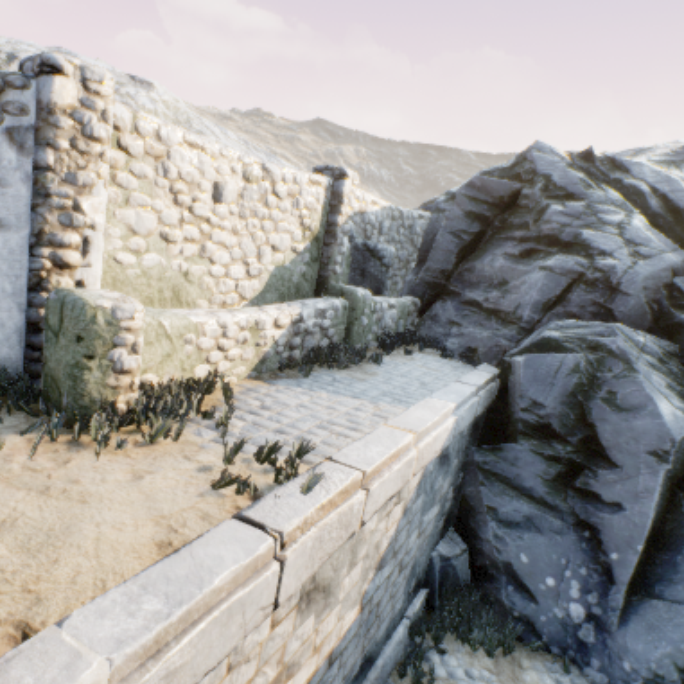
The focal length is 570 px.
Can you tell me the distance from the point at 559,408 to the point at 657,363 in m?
1.72

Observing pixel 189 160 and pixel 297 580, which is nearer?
pixel 297 580

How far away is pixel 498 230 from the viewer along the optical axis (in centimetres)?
1332

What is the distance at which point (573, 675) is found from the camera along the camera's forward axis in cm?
809

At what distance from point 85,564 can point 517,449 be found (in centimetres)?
767

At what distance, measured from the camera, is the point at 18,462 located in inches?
161

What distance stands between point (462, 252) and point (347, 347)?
5.03 m

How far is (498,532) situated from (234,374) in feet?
16.0

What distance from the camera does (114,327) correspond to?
16.2 feet

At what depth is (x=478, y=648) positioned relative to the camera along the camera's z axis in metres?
8.11

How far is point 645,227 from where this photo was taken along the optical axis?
11.4 metres

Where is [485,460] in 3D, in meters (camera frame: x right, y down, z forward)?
(2.25, 1.92, 9.47)

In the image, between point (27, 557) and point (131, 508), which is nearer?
point (27, 557)

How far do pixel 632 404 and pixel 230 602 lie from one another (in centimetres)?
782

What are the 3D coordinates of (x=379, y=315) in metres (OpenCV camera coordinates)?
(0.69, -0.52, 11.69)

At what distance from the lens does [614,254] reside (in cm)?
1072

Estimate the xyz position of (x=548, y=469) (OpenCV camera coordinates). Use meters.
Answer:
(3.17, 2.02, 9.35)

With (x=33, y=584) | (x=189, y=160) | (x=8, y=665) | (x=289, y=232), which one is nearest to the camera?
(x=8, y=665)

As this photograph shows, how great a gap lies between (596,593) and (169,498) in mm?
7166

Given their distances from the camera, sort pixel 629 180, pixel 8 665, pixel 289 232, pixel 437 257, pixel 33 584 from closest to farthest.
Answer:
pixel 8 665
pixel 33 584
pixel 289 232
pixel 629 180
pixel 437 257

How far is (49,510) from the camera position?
11.6 feet

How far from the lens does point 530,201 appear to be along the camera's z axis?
41.7 feet

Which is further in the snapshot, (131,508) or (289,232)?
(289,232)
